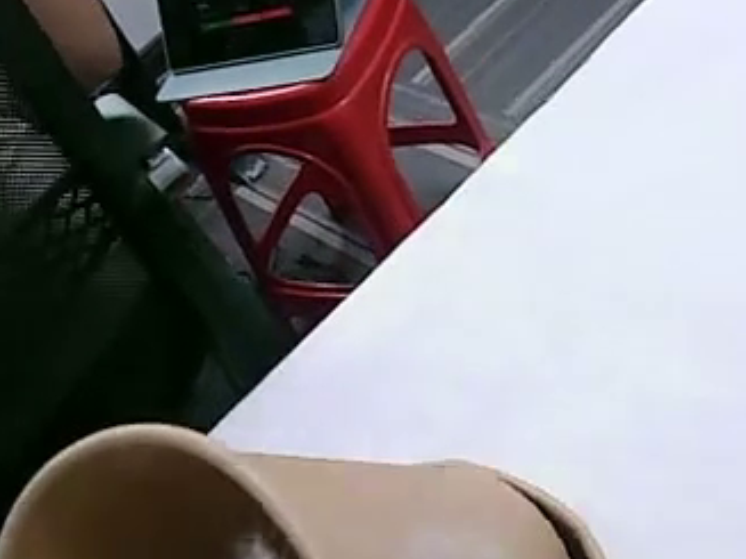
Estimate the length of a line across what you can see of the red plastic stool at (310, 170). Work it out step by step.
Actual size ~ 37.3 cm
Edges: (231, 225), (455, 71)
Size in pixels = sqrt((455 - 231)**2 + (225 - 71)**2) = 272 px
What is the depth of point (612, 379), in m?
0.424
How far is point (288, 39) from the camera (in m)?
1.226
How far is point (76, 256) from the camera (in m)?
0.774
